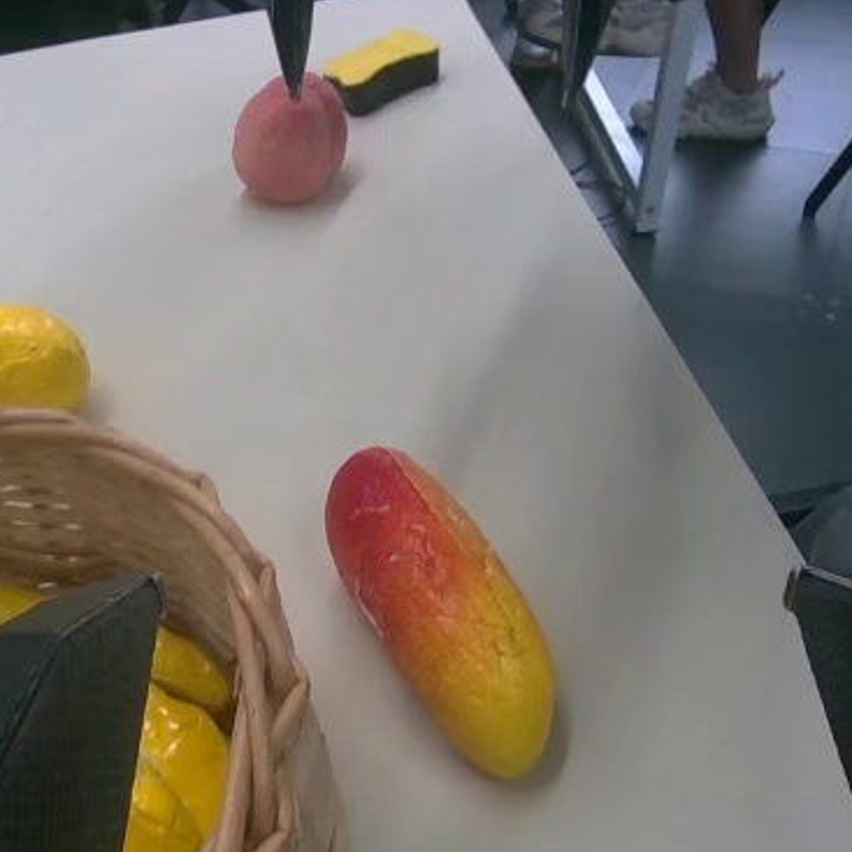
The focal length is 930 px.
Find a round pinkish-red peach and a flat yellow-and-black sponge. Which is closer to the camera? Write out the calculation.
Round pinkish-red peach: at (291, 135), depth: about 48.2 cm
Flat yellow-and-black sponge: at (381, 70), depth: about 55.2 cm
Depths: 48.2 < 55.2
Closer: round pinkish-red peach
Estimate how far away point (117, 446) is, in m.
0.25
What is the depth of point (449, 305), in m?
0.45
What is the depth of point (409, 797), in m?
0.29
